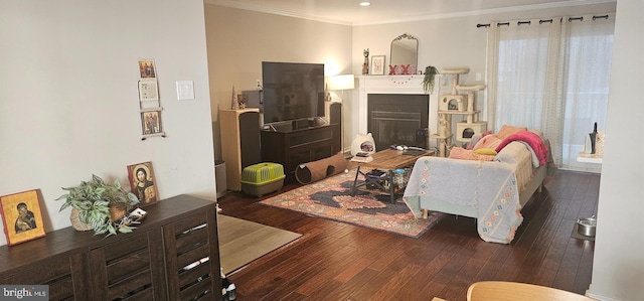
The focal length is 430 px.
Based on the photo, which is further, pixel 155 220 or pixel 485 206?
pixel 485 206

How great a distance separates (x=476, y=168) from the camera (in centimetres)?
366

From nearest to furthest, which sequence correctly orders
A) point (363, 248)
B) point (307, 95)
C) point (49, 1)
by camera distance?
1. point (49, 1)
2. point (363, 248)
3. point (307, 95)

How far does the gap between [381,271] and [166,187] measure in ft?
5.30

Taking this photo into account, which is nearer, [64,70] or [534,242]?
[64,70]

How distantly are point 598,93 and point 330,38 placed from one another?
13.3ft

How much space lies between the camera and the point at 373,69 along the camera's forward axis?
769 centimetres

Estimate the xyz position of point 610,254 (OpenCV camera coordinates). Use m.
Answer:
(1.67, 0.60, 2.49)

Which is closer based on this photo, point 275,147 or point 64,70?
point 64,70

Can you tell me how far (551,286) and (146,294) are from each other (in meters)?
2.52

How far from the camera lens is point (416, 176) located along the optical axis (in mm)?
3990

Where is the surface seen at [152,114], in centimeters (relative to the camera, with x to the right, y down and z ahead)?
(-98, -21, 248)

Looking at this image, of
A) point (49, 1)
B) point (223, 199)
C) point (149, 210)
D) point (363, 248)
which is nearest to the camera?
point (49, 1)

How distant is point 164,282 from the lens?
224 cm

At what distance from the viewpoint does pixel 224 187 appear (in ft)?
17.0

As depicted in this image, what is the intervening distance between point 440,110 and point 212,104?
3580 millimetres

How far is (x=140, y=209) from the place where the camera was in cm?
228

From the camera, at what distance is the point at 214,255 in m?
2.51

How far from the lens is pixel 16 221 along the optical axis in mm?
1938

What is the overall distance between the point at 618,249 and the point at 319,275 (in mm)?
1855

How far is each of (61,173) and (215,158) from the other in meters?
3.32

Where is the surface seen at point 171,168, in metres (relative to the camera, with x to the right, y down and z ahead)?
(-0.92, 0.11, 2.62)

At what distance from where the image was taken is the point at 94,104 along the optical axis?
87.0 inches
